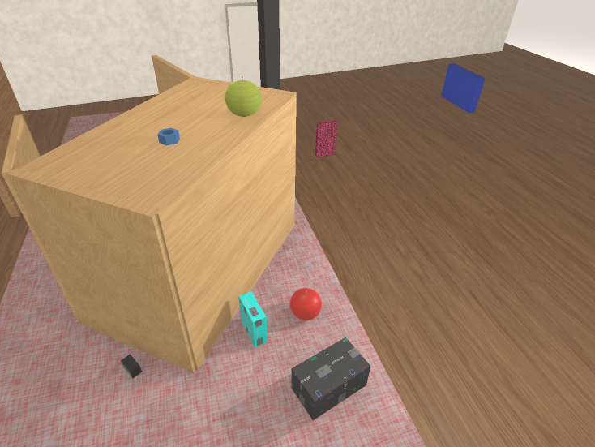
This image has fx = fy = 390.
For the log: distance between the block located at column 131, row 366 and the spot at column 135, row 329? [centimeters] Answer in JSON. -> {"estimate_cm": 7}
what's the real distance the box located at column 329, row 377 to the spot at column 272, row 129
[centimeters] Answer in JSON. -> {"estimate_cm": 49}
depth of the block located at column 131, row 366
[centimeters] Answer in JSON. -> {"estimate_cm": 74}
Would you say the box located at column 329, row 377 or the spot at column 252, row 255 is farther from the camera? Answer in JSON. -> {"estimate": "spot at column 252, row 255"}
